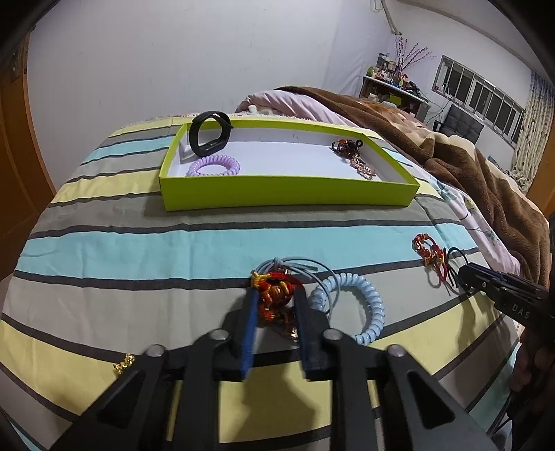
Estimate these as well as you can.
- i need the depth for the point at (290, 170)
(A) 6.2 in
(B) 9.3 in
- B
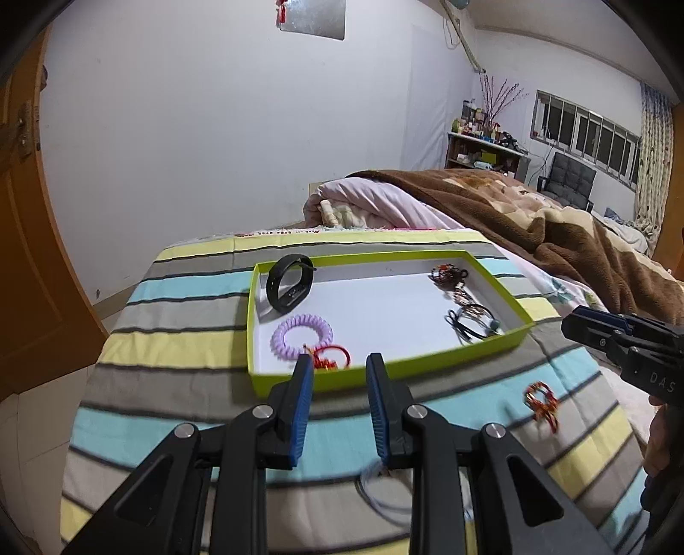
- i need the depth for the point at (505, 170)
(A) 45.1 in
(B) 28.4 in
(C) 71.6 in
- C
